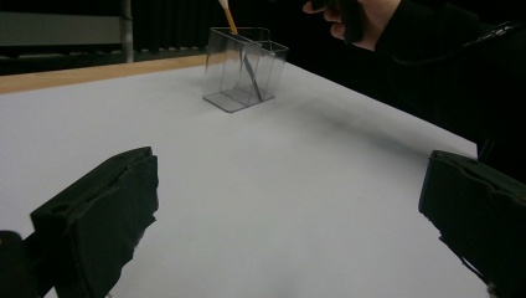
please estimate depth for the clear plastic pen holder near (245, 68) 36.5 cm.
